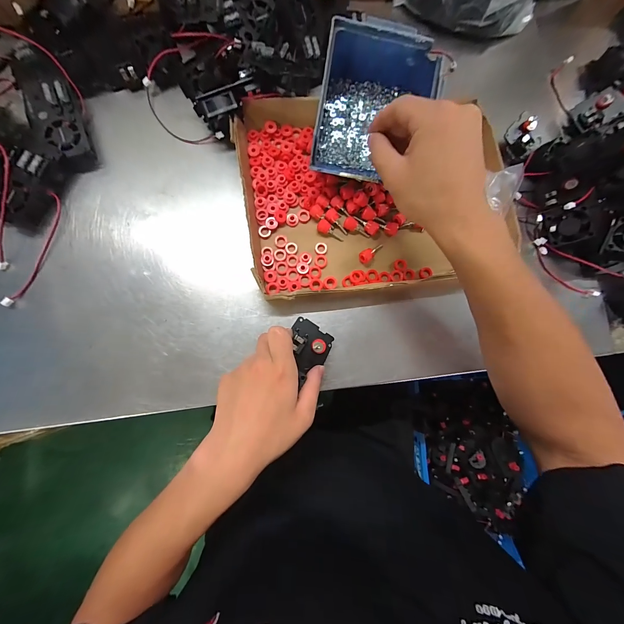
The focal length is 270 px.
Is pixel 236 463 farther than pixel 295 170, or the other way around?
pixel 295 170

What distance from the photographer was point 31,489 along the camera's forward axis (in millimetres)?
976

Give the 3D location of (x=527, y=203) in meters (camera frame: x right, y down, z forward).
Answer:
(0.297, -0.151, 0.370)

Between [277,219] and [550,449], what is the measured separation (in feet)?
1.179

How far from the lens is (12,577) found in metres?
0.956

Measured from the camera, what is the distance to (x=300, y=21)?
13.10 inches

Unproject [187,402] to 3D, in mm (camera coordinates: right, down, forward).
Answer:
(-144, 104, 309)

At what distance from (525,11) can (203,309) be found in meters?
0.615

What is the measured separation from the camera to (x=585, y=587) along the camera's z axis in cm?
17.5

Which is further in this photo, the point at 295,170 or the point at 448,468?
the point at 448,468

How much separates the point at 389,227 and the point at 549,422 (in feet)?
0.825

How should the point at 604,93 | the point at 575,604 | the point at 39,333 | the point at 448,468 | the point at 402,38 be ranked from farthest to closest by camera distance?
1. the point at 448,468
2. the point at 604,93
3. the point at 39,333
4. the point at 402,38
5. the point at 575,604

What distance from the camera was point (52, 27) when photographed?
0.984ft

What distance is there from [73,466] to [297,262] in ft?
4.303

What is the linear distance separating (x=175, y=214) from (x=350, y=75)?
26.8 centimetres

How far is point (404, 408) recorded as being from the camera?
50.7 centimetres

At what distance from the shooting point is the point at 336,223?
336 millimetres

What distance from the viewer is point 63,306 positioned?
30.6 cm

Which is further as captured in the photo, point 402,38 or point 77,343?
point 77,343

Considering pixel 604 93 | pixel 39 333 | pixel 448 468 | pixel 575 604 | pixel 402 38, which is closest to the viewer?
pixel 575 604

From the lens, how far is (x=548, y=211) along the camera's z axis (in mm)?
354

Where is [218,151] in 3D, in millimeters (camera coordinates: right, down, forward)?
(-119, -203, 339)

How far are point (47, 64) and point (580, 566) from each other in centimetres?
66.8
